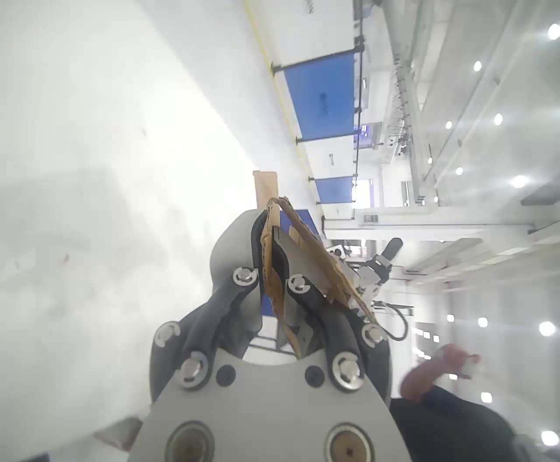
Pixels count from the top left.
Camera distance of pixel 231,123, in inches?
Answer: I'd estimate 75.4 inches.
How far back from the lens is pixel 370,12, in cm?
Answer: 368.5 centimeters or so.
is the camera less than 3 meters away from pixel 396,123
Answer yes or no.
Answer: No
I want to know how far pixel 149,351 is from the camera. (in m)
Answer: The depth is 0.320 meters.
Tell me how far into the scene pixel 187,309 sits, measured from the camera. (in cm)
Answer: Somewhere near 40.5 centimeters.
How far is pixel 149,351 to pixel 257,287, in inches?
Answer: Roughly 13.4 inches in a straight line.
